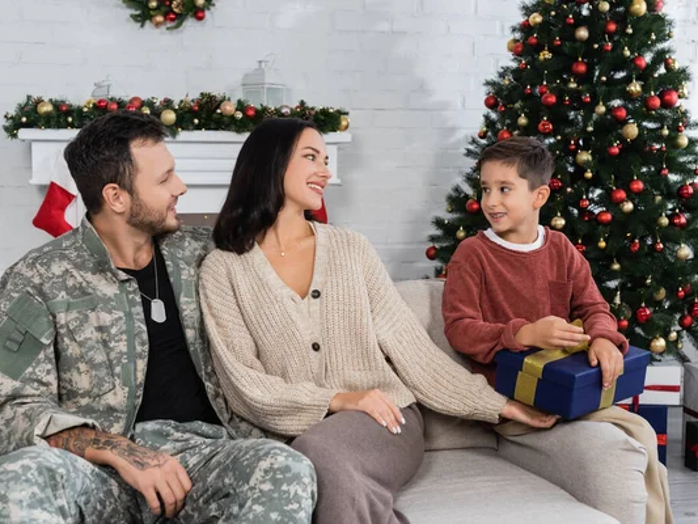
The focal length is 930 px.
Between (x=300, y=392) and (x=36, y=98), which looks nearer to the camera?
(x=300, y=392)

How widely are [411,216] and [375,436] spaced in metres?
2.75

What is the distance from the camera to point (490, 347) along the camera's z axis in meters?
2.23

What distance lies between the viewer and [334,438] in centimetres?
191

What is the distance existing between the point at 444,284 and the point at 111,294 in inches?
35.0

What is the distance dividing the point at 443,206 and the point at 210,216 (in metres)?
1.20

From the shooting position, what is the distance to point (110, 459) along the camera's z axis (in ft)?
5.91

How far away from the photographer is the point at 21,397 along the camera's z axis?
1901mm

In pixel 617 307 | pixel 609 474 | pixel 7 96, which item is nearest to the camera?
pixel 609 474

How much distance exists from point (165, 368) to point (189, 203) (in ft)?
6.57

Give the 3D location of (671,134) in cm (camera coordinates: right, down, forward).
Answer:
(121, -48, 348)

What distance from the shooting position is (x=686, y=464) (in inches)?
138

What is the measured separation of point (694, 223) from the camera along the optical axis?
3532 millimetres

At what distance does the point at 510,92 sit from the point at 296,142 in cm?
166

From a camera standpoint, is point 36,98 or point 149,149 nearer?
point 149,149

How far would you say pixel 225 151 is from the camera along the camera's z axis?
157 inches

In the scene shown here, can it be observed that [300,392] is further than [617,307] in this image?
No

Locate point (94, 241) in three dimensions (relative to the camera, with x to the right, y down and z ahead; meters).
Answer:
(-0.58, -0.05, 2.11)

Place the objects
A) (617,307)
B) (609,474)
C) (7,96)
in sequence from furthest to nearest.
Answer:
(7,96) → (617,307) → (609,474)

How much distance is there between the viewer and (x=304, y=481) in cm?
173

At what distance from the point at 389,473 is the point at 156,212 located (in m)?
0.80

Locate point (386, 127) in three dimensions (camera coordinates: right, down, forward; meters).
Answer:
(0.19, -0.67, 4.60)

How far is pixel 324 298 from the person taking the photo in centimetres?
223
